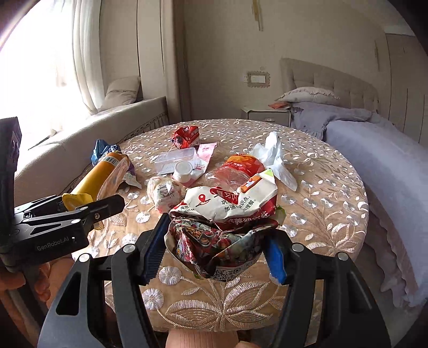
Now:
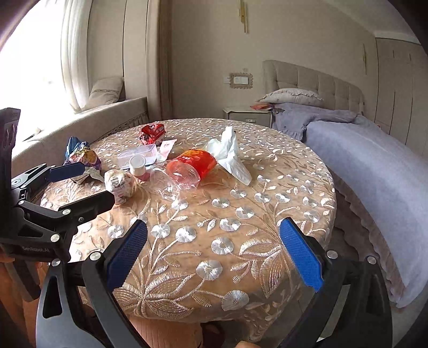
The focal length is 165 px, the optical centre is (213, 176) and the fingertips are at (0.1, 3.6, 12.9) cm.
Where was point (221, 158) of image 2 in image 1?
[268, 164]
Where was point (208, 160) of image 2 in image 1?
[257, 166]
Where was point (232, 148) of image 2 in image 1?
[278, 155]
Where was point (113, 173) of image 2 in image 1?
[158, 181]
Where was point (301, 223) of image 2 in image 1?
[346, 226]
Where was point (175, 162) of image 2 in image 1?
[228, 169]
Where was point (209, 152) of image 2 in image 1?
[256, 158]
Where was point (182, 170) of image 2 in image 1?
[239, 178]
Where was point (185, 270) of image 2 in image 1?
[259, 279]
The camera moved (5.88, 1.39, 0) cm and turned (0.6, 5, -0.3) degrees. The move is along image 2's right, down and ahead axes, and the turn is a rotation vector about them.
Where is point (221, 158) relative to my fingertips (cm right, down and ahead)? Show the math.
Same point in image 1: (268, 164)
Lens distortion: too large to triangulate
Estimated depth ~ 28.3 cm
Right of the camera = (x - centre x) * depth / focal length = (221 - 213) * 28.3 / 165 = 1.4 cm
Down from the camera = (y - centre y) * depth / focal length = (158 - 176) * 28.3 / 165 = -3.1 cm
From the fingertips = (right, down, depth) - fingertips = (1.4, -3.1, 28.3) - (0.1, 3.6, 12.9) = (1.3, -6.7, 15.4) cm
Would the fingertips close on that exact spot? no
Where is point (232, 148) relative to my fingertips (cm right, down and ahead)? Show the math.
Same point in image 1: (278, 155)
Lens distortion: too large to triangulate
Estimated depth ~ 28.6 cm
Right of the camera ~ 3.2 cm
Down from the camera ~ -4.7 cm
From the fingertips = (right, down, depth) - fingertips = (3.2, -4.7, 28.6) - (0.1, 3.6, 12.9) = (3.1, -8.3, 15.7) cm
Would the fingertips close on that exact spot? no
